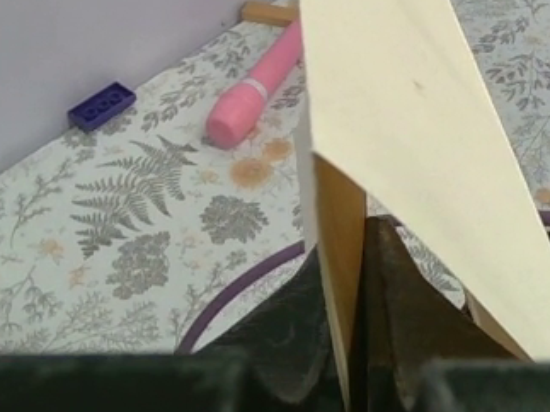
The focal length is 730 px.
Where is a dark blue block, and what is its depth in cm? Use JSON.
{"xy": [116, 99], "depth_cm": 76.2}
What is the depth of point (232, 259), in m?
0.65
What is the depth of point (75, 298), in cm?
61.2
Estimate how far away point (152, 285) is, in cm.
62.7
